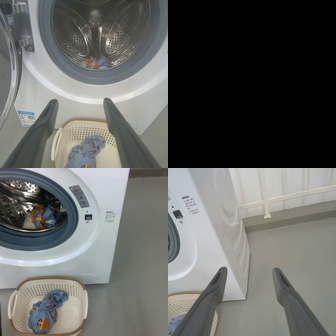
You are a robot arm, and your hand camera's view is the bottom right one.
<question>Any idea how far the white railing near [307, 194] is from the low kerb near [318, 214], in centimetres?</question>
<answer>about 19.6 centimetres</answer>
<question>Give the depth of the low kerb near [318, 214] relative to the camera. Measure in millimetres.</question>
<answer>about 994 millimetres</answer>
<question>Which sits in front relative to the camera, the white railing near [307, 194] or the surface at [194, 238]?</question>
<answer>the surface at [194, 238]</answer>
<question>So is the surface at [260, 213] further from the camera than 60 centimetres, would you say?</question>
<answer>yes</answer>
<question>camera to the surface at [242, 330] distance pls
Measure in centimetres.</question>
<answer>about 46.0 centimetres</answer>
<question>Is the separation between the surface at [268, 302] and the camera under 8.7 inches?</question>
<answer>no</answer>
